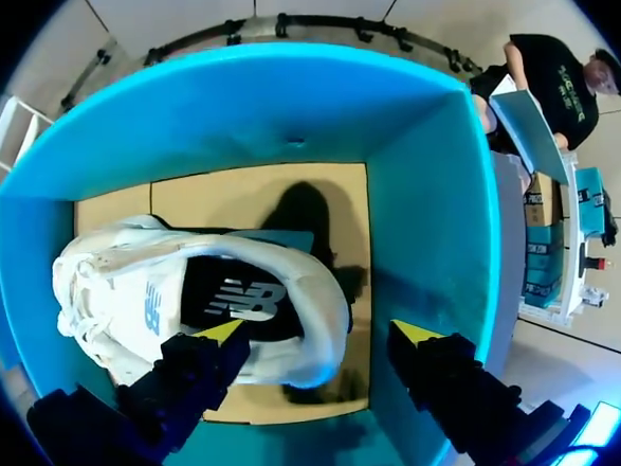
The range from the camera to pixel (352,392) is 204 millimeters.
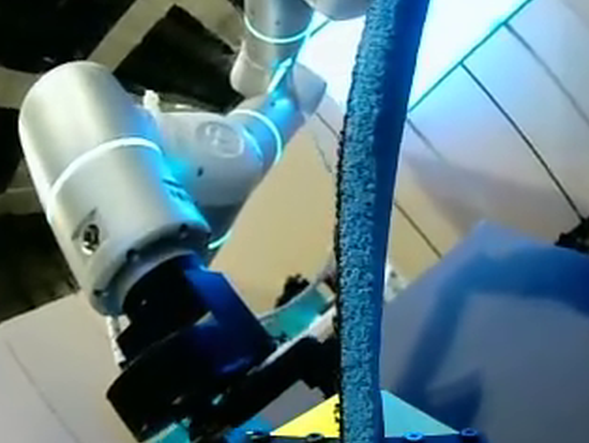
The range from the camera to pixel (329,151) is 2364 millimeters.
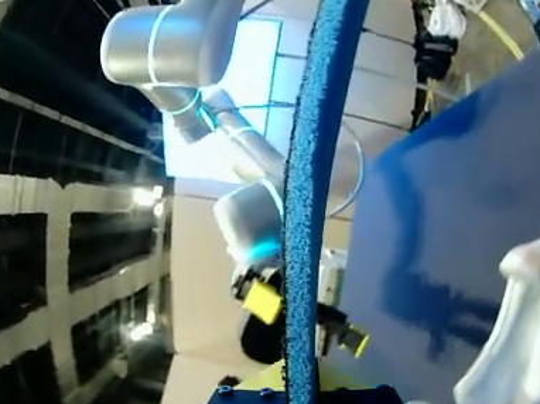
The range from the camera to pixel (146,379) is 4720 millimeters.
